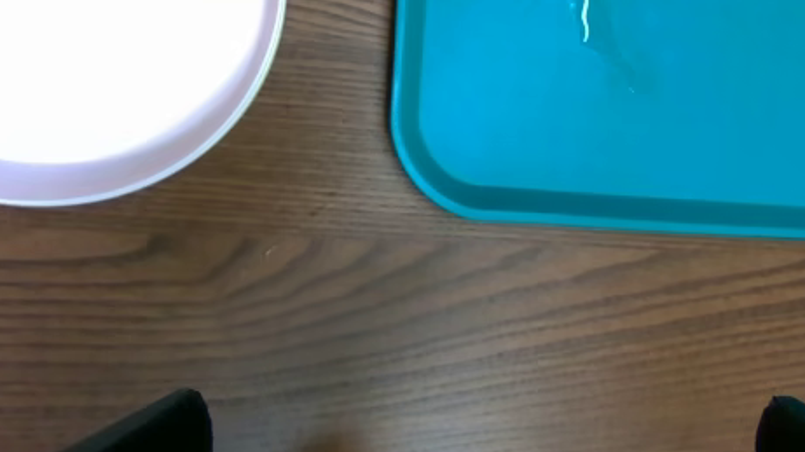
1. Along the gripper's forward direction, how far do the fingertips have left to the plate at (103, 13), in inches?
around 6.8 inches
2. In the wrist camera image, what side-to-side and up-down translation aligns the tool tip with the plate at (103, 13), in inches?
6.1 inches left / 1.9 inches up
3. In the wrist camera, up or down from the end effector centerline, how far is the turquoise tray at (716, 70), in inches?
0.5 inches up
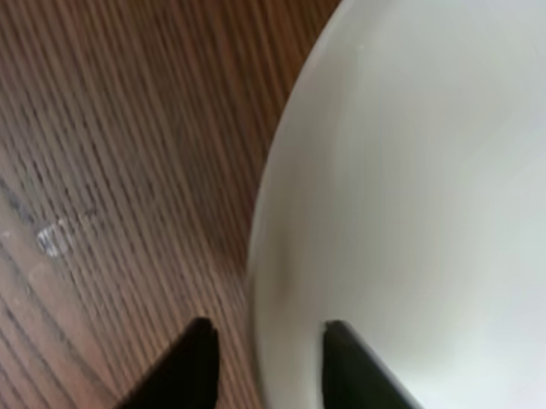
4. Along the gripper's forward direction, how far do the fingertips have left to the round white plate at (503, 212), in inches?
around 2.8 inches
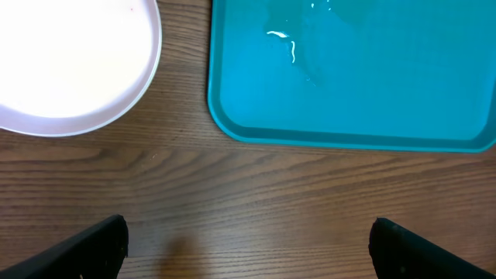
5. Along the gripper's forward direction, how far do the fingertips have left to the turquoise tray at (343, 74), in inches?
around 9.1 inches
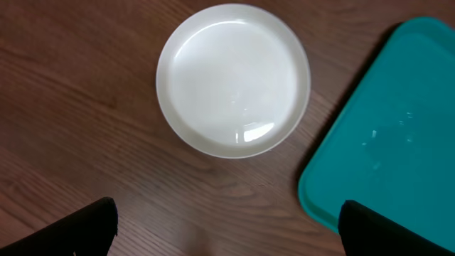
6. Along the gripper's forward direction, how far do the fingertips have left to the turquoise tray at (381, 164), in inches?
around 7.6 inches
